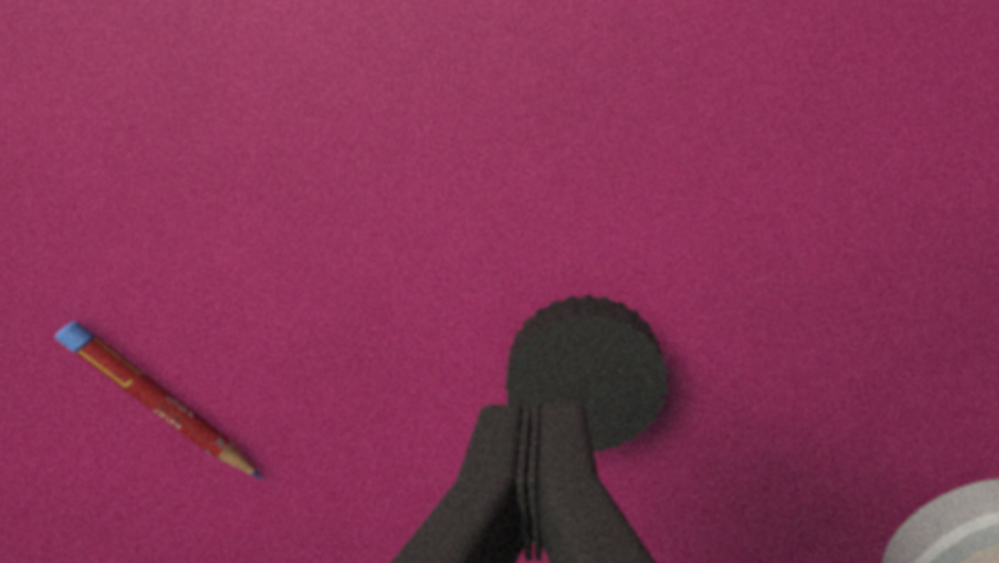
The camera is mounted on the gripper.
[request] From this vantage point, how far off is the cap located at column 590, row 365? Round it. Tell me briefly.
[reply] Somewhere near 9 inches.
[request] Lining up with the surface at column 794, row 167 — what's the left/right and up/down move for the gripper? Round it. Answer in a sentence.
[reply] Move the gripper 3 inches right and 1 inch up.
[request] Measured only along the gripper's pointing direction, how far away from the fingertips is the pen located at column 152, row 395? Round it. Tell me briefly.
[reply] 3 inches or so.
[request] Lateral offset, tool tip to the pen located at column 152, row 395? Round it. Answer in a sentence.
[reply] My estimate is 6 inches left.
[request] Which way must you shift to be aligned with the cap located at column 590, row 365: left or right? Tell me briefly.
[reply] Right, judging by the image.
[request] How far ahead of the fingertips, along the gripper's axis, is the surface at column 794, row 167? Round it. Answer in a sentence.
[reply] I'd say 4 inches.
